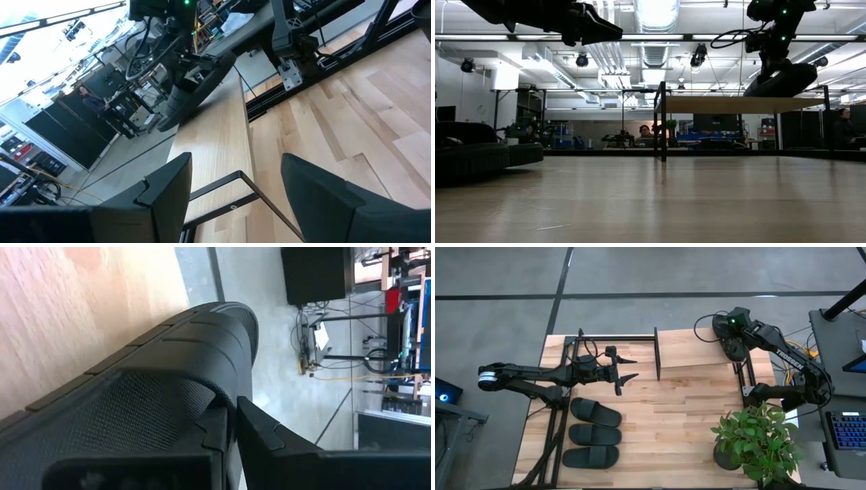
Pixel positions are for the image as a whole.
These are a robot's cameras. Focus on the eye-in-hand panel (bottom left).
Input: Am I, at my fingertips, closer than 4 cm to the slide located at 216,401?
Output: Yes
